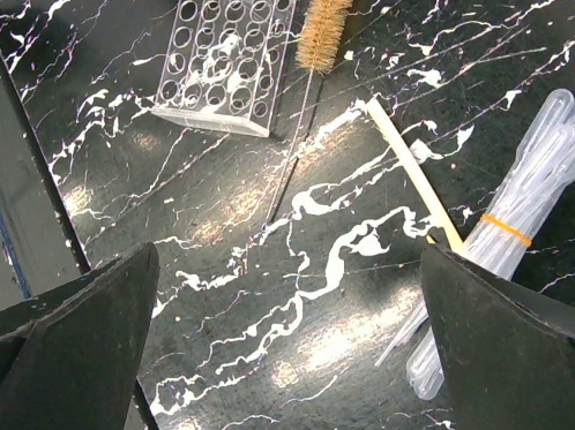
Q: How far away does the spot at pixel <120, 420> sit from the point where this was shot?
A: about 4.7 in
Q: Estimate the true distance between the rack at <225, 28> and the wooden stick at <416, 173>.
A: about 7.0 in
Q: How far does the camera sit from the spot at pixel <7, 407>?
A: about 2.8 in
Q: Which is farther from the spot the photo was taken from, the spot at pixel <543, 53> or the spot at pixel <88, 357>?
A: the spot at pixel <543, 53>
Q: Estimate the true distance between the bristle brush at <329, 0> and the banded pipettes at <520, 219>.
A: about 6.8 in
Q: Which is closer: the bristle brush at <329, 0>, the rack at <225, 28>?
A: the bristle brush
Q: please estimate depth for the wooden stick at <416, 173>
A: about 10.2 in
